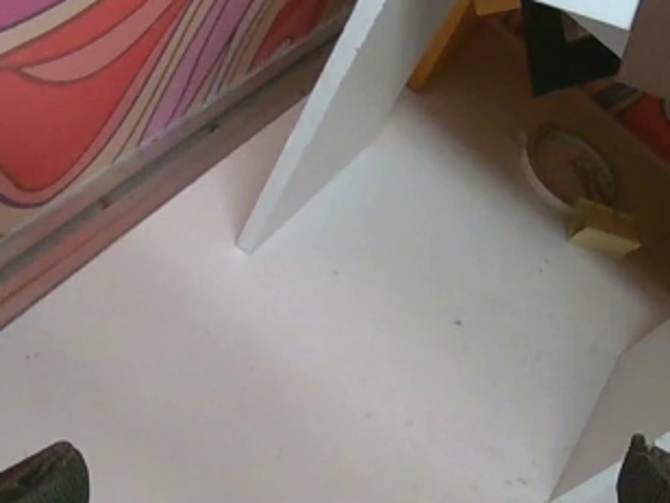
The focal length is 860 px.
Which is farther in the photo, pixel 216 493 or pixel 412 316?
pixel 412 316

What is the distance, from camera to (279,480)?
0.44 m

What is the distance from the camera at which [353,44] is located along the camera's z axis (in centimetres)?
40.0

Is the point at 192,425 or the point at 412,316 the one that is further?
the point at 412,316

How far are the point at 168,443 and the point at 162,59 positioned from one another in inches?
9.46

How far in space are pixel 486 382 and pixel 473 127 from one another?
0.23 metres

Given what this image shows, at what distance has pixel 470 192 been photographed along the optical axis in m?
0.64

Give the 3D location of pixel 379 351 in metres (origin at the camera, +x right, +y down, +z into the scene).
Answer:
(0.027, 0.062, 0.518)

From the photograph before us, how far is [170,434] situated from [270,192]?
0.14 m

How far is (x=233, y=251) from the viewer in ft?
1.71

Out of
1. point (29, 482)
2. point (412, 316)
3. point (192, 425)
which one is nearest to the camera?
point (29, 482)

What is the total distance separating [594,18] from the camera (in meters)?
0.30

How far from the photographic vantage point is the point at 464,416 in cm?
51.3

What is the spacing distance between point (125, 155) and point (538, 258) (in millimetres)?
299

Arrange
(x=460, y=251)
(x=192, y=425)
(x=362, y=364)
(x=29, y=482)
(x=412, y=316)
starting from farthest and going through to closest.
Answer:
(x=460, y=251)
(x=412, y=316)
(x=362, y=364)
(x=192, y=425)
(x=29, y=482)

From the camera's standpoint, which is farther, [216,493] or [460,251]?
[460,251]

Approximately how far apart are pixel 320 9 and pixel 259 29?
0.313ft

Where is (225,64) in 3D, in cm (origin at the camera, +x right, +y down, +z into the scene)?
(-7.7, -13.0, 62.9)

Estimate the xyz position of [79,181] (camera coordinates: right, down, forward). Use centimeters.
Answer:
(-16.2, -4.3, 55.6)

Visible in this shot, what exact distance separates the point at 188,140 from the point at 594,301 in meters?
0.32

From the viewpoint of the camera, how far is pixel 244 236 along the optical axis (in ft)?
1.69

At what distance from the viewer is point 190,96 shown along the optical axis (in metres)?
0.61

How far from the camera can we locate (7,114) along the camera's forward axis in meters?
0.44
